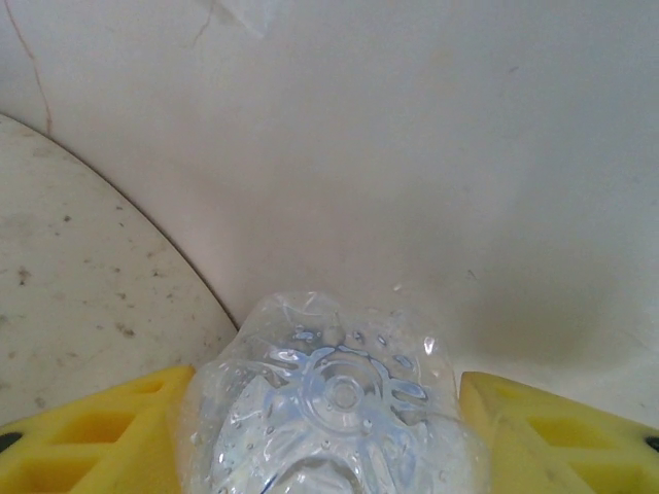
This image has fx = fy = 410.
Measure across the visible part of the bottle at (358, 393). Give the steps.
Actual size ≈ 5.7 cm
Edge pixels: (186, 393), (455, 393)
Size in the image = 455 - 186 = 269 px
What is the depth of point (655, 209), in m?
0.063
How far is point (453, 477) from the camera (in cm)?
7.4
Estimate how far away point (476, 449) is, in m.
0.080
